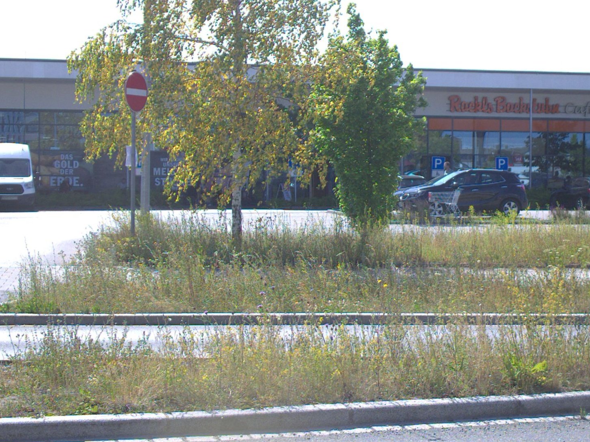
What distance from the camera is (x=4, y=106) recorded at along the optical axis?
66.1 metres

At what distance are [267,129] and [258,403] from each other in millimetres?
13361

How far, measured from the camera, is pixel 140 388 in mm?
8097

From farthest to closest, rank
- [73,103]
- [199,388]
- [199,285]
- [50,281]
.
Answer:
1. [73,103]
2. [50,281]
3. [199,285]
4. [199,388]

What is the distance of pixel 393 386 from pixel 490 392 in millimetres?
587

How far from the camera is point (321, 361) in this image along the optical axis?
860cm

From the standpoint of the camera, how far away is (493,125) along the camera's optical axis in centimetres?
7045

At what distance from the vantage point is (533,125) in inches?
2790

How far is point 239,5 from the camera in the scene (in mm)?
23863

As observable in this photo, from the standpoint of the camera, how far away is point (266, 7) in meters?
21.3

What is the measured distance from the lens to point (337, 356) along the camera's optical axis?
8350 millimetres

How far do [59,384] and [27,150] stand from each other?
48.6m

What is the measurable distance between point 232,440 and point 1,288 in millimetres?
9711

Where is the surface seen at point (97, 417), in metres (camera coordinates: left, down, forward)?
(1.09, 1.08, 7.75)

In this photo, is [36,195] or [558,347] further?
[36,195]

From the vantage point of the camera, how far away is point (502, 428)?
7.97 m

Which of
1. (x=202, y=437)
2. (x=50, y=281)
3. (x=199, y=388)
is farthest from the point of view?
(x=50, y=281)

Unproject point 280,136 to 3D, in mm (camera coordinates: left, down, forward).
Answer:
(224, -1276, 21213)

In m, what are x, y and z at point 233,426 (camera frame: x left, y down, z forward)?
(0.34, 1.12, 7.63)

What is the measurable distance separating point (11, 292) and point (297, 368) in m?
8.49

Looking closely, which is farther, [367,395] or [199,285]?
[199,285]

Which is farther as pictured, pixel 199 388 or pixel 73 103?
pixel 73 103

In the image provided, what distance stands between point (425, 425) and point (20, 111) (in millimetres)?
60193
